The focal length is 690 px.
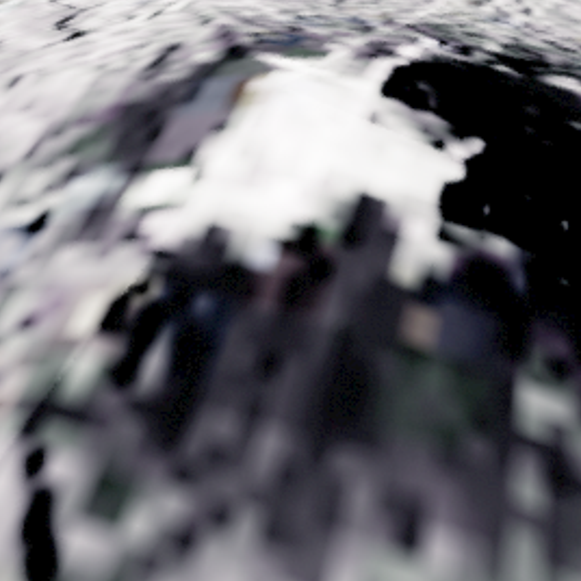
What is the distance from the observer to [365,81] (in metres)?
0.67

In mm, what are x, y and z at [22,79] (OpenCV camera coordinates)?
(-301, -242, 768)

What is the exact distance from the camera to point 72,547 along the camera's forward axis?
0.42 m

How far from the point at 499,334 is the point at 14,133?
512 millimetres

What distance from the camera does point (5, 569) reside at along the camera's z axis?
0.42 meters

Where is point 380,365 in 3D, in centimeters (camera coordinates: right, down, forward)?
(6, 5, 46)

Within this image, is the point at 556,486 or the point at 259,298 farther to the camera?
the point at 259,298

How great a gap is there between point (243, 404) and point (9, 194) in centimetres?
33

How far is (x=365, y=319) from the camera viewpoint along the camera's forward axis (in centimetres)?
48

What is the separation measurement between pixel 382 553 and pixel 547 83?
58 cm

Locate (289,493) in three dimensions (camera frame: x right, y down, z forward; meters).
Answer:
(0.00, 0.11, 0.43)

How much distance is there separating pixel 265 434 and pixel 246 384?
4cm

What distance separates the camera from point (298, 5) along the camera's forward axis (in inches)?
38.0

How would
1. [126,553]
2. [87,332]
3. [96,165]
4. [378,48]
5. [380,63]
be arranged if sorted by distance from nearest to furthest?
1. [126,553]
2. [87,332]
3. [96,165]
4. [380,63]
5. [378,48]

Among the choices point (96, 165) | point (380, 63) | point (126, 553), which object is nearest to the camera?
point (126, 553)

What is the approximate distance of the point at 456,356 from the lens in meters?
0.47

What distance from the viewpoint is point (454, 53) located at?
818 mm

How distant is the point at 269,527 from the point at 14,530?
148 millimetres

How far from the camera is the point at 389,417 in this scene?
445mm

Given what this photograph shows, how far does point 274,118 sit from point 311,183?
86mm

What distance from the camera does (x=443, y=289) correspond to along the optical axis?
50 cm

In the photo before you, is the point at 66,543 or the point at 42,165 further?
the point at 42,165
